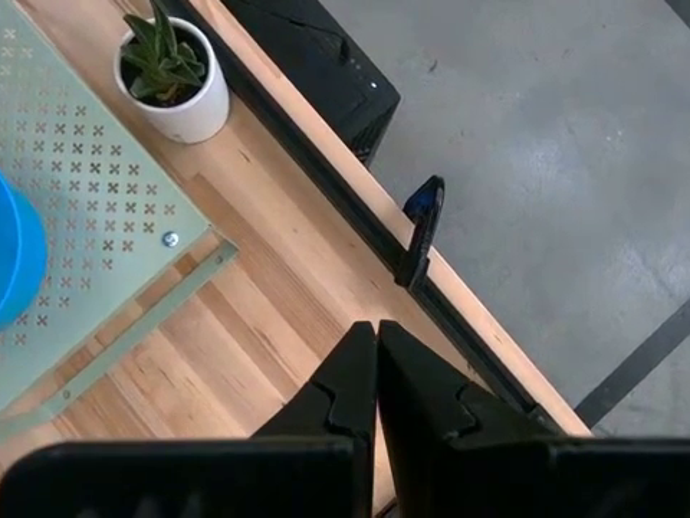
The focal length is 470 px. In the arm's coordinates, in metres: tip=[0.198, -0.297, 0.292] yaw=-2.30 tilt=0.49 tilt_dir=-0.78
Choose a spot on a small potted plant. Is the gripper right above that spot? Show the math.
Small potted plant: at (167, 79)
Where the gripper would land: (344, 330)
Gap right in the picture ≈ -0.131 m
Gap up in the picture ≈ 0.183 m
Picture right, in the arm's axes = (cos(yaw), sin(yaw)) = (cos(-2.30), sin(-2.30)) = (-0.666, -0.746)
Picture up, in the arm's axes = (-sin(yaw), cos(yaw)) = (0.746, -0.666)
Move = gap right × picture right + gap up × picture up = -0.131 × (-0.666, -0.746) + 0.183 × (0.746, -0.666) = (0.224, -0.024) m
Goal = tip + move = (0.198, -0.297) + (0.224, -0.024) = (0.422, -0.321) m
Distance to move = √(0.224² + (-0.024)²) = 0.225 m
Lined up (within 0.02 m)? 0.225 ≥ 0.02, so no
